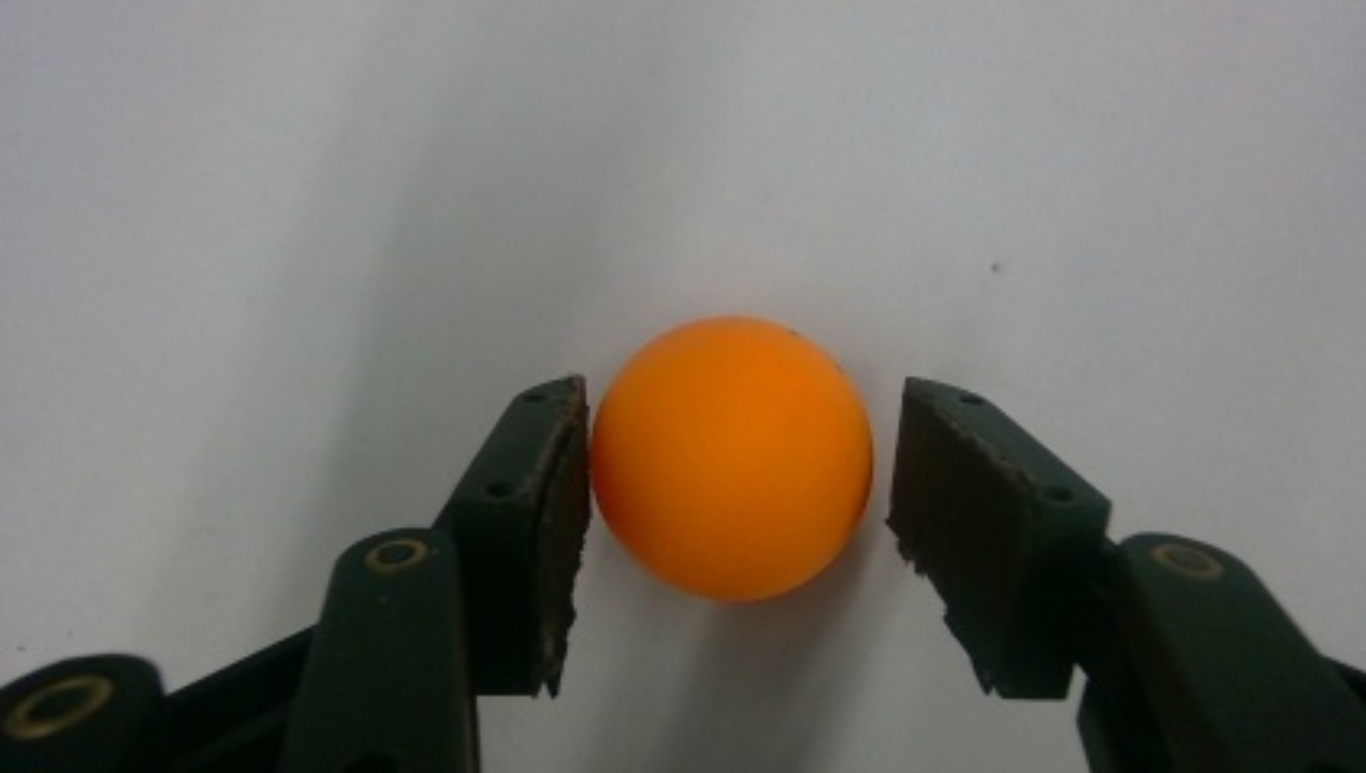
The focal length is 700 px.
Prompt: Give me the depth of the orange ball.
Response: The depth is 8.1 cm.

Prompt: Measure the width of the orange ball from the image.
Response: It's about 3.6 cm across.

